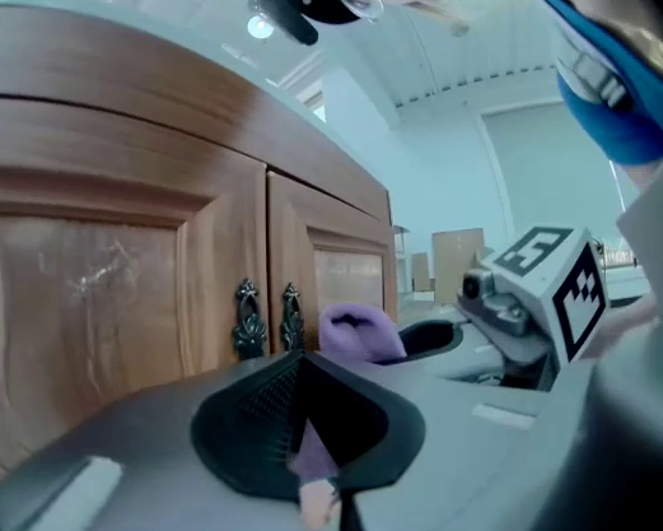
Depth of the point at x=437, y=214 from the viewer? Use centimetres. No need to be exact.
245 centimetres
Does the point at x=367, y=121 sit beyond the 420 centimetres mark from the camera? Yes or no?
no
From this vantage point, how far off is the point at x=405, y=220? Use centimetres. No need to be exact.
271 centimetres
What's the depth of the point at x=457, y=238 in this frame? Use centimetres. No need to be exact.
228 centimetres
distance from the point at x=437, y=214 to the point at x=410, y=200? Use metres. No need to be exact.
0.43 metres
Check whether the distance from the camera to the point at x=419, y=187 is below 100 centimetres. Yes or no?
no
